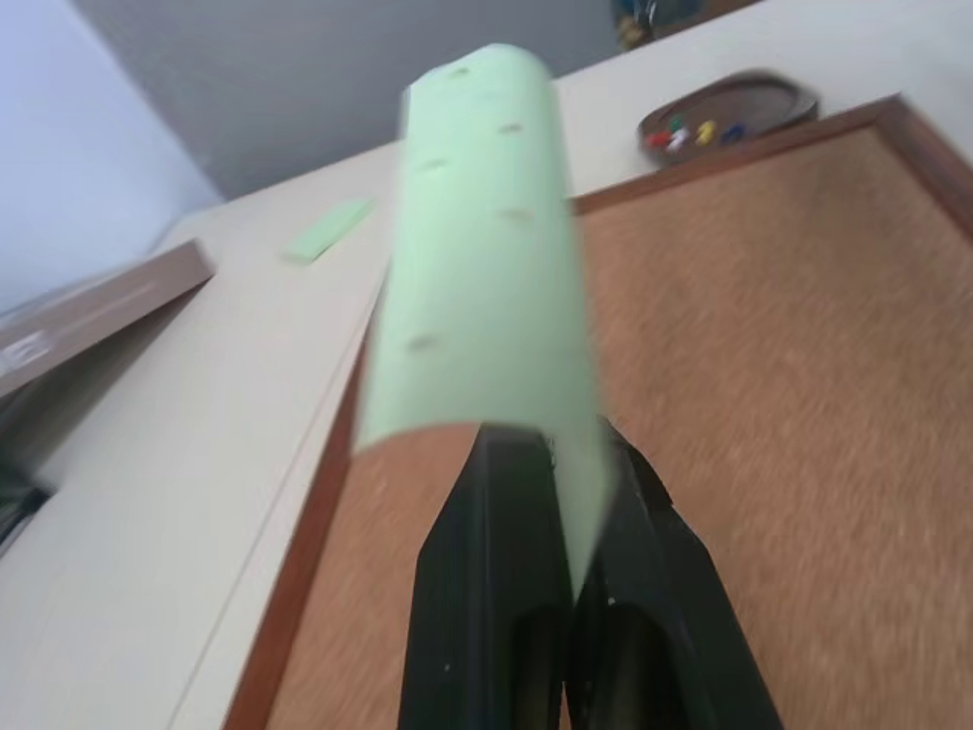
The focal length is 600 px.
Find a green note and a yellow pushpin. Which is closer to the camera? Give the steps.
Green note: pixel (350, 213), depth: about 52.9 cm
Yellow pushpin: pixel (707, 130), depth: about 35.1 cm
Depths: 35.1 < 52.9
Closer: yellow pushpin
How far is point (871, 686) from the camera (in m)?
0.140
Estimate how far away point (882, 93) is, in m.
0.324
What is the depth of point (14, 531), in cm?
37.2
